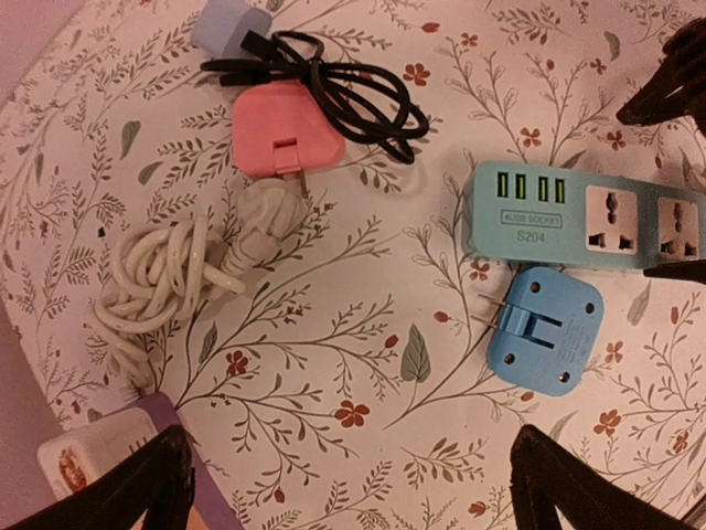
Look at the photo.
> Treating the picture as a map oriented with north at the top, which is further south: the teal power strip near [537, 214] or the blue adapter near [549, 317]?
the blue adapter
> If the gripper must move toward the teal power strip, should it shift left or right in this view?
right
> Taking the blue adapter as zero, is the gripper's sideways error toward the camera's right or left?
left
